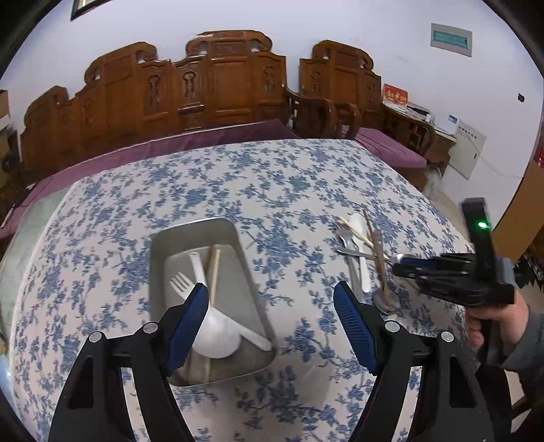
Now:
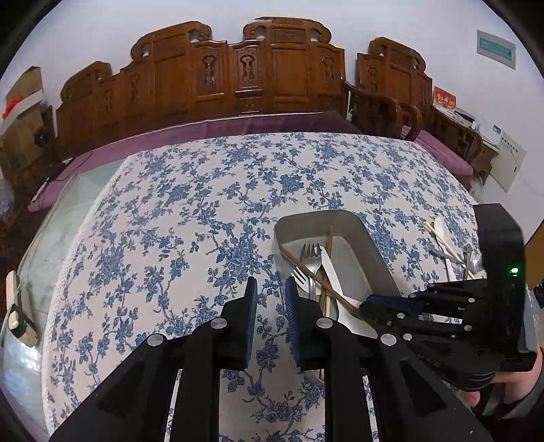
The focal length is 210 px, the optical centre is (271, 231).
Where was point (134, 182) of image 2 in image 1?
[75, 208]
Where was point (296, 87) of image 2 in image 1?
[237, 100]
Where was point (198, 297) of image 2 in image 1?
[103, 304]
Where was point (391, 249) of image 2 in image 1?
[286, 253]
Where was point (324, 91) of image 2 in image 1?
[265, 101]
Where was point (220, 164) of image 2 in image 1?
[141, 185]
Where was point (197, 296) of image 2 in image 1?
[103, 304]
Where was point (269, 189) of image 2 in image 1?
[174, 205]
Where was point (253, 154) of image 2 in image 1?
[171, 172]
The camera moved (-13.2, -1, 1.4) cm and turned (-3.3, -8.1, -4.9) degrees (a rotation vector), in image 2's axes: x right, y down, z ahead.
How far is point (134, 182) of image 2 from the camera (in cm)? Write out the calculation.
Match in image 1: (75, 208)
Lens distortion: too large to triangulate
Depth ≈ 43.4 cm
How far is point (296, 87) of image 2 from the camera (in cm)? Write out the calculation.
Match in image 1: (237, 100)
Lens distortion: too large to triangulate
Depth ≈ 101.8 cm
